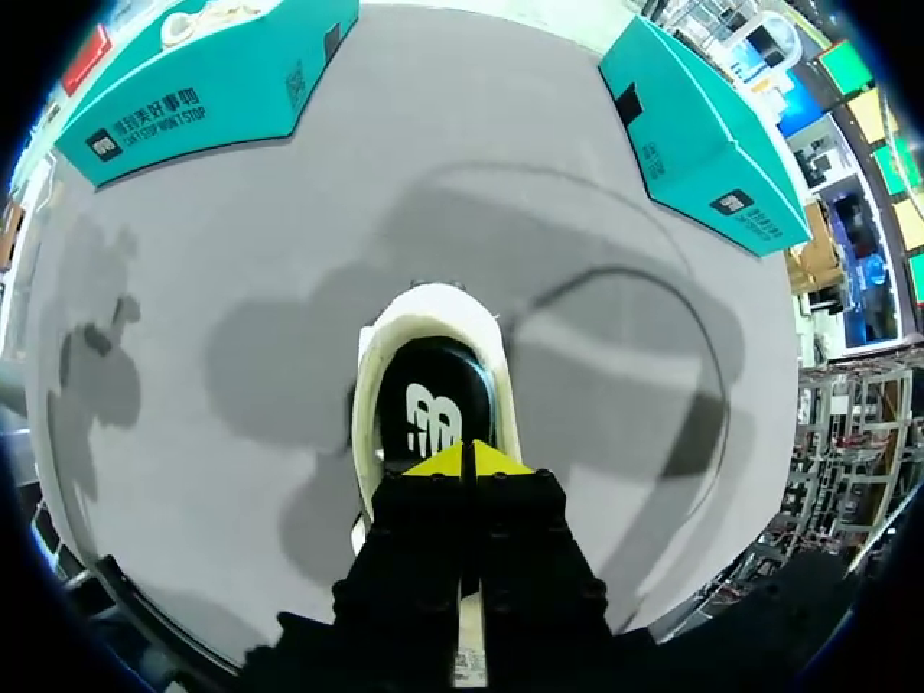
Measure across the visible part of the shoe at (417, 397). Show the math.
Actual size ~ 6.9 cm
Endpoints: (352, 410), (508, 379)
Apparent size = sqrt((508 - 352)**2 + (410 - 379)**2) = 159 px
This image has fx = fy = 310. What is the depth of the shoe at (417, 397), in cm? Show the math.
Depth = focal length * actual size / apparent size = 310 * 6.9 / 159 = 13.5 cm
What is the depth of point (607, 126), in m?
0.31
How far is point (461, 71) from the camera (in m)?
0.27
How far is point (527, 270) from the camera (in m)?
0.25
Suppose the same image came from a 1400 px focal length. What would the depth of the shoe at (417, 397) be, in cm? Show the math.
Depth = focal length * actual size / apparent size = 1400 * 6.9 / 159 = 60.8 cm
